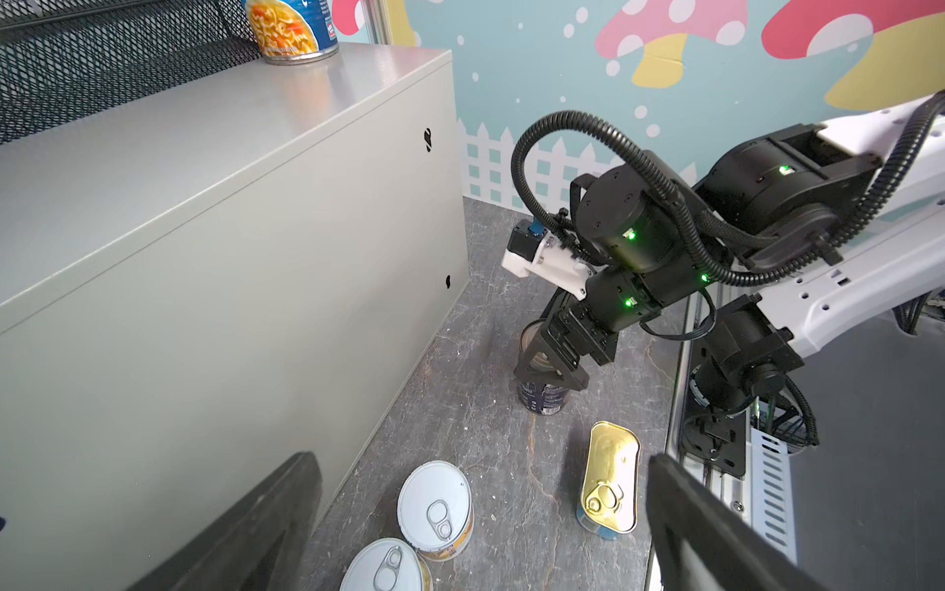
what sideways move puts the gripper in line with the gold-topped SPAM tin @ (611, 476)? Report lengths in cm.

Right 14.5 centimeters

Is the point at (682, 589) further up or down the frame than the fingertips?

Down

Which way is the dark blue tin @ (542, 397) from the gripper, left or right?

Right

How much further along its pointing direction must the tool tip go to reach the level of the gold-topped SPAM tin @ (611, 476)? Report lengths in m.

0.168 meters

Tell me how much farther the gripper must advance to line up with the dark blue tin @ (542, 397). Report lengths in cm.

25.3 centimeters

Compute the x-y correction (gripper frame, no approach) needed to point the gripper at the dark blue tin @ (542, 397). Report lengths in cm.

Right 8.5 centimeters, down 21.9 centimeters

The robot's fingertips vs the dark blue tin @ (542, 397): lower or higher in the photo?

Lower

